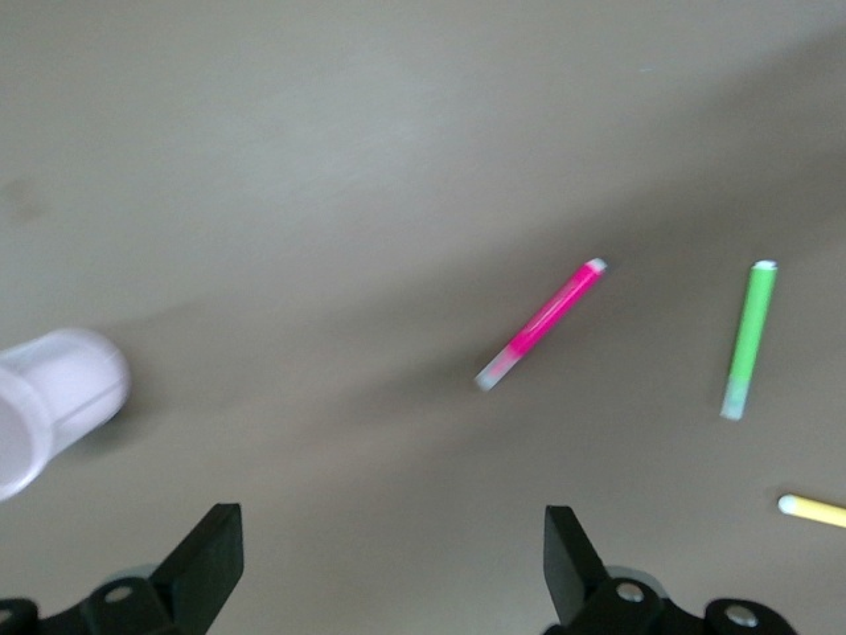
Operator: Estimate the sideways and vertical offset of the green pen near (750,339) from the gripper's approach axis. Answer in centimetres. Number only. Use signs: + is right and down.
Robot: 26.7, -2.8
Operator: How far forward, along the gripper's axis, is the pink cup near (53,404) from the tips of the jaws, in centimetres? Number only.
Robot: 16.9
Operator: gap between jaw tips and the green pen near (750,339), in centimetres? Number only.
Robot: 36.3
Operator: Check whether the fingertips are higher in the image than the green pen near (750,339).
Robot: no
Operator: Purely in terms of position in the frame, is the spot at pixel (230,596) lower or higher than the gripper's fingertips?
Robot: lower
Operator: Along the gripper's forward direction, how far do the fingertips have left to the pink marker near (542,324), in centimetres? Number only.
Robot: 24.2
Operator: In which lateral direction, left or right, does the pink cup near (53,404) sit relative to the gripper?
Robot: left
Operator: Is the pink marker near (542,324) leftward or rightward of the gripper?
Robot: right
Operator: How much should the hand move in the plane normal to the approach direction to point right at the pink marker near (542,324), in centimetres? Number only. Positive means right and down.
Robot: 10.0, -4.0
